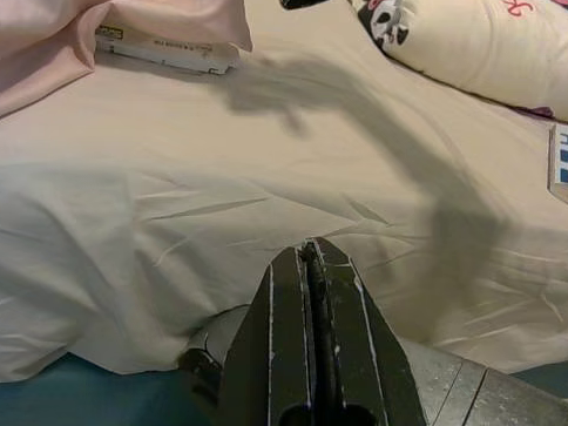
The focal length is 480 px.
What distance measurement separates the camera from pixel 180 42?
38.9cm

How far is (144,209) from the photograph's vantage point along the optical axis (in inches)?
13.10

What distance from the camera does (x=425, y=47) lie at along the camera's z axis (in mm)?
627

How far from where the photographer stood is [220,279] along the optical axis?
1.252 feet

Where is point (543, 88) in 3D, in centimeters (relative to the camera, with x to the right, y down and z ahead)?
(36.3, -17.4, 67.0)

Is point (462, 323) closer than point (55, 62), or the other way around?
point (55, 62)

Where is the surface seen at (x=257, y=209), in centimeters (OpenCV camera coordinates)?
(-1.9, -0.3, 36.1)

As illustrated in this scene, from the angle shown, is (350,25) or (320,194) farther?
(350,25)

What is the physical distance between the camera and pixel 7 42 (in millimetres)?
299

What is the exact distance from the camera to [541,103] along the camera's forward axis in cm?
68.5

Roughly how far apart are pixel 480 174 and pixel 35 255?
0.396 m

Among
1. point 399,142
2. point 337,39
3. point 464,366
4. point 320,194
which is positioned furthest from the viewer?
point 337,39

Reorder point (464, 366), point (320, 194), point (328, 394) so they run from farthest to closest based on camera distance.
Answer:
1. point (320, 194)
2. point (464, 366)
3. point (328, 394)

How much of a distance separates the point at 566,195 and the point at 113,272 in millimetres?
464

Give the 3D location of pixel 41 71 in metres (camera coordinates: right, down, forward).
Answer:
(-0.175, -0.103, 0.337)

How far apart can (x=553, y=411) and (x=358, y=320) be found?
0.817 feet

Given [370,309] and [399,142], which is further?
[399,142]

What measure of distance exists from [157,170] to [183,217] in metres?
0.038

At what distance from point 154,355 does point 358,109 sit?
12.02 inches

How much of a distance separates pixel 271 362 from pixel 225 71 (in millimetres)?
408

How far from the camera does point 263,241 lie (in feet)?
1.210

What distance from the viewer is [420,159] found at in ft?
1.482

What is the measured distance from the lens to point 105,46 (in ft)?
1.277
